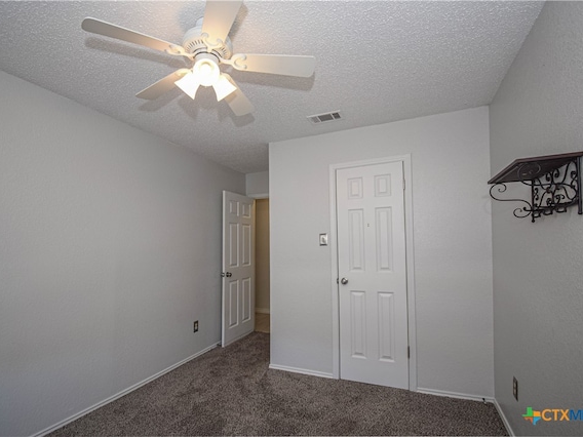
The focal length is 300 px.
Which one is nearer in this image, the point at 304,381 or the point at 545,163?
the point at 545,163

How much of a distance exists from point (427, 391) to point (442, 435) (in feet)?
1.83

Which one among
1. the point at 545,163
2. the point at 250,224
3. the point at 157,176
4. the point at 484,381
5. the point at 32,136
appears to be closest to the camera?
the point at 545,163

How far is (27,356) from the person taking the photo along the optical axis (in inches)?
77.1

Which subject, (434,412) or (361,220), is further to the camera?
(361,220)

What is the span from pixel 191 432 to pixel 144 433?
327 mm

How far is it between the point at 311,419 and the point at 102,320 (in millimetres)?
1844

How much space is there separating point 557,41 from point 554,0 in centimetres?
19

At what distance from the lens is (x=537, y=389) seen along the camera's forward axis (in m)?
1.63

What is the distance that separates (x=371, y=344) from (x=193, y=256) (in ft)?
7.00

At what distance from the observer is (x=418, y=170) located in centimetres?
273

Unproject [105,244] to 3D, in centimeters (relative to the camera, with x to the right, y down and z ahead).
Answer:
(-158, 22, 251)

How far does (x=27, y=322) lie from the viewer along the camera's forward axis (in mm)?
1963

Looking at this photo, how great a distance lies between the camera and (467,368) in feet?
8.21

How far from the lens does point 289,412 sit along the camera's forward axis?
234 centimetres

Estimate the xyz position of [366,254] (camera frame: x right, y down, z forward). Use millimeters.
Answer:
(708, 344, 2875)

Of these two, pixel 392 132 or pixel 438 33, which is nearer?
pixel 438 33

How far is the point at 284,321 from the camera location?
124 inches

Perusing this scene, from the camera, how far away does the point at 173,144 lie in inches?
130

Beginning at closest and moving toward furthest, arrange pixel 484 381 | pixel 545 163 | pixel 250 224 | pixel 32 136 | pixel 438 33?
1. pixel 545 163
2. pixel 438 33
3. pixel 32 136
4. pixel 484 381
5. pixel 250 224

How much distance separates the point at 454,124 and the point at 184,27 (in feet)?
7.33

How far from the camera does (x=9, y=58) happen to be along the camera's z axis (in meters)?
1.77

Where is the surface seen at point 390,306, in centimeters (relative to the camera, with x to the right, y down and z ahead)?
(89, 80, 277)
